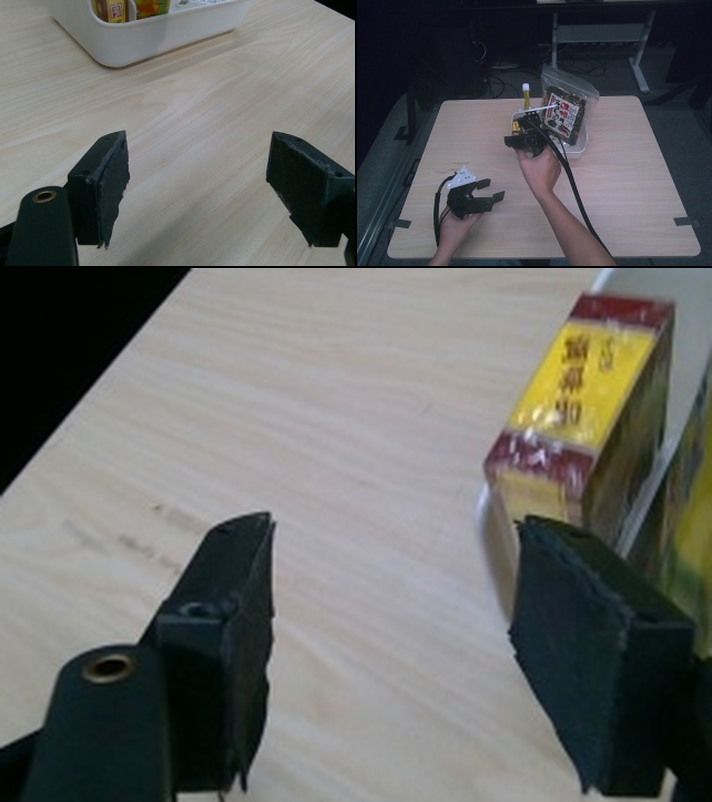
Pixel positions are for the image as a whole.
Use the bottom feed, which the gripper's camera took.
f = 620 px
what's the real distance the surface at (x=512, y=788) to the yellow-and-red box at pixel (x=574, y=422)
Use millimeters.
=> 143
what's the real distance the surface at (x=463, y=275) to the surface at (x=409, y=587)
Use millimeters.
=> 196
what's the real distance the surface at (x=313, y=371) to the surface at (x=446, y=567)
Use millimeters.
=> 150
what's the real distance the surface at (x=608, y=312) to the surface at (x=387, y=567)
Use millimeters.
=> 151
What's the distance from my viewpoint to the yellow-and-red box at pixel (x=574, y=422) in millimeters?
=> 141
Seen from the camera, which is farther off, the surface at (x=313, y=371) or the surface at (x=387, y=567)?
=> surface at (x=313, y=371)
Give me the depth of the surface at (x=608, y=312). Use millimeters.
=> 155
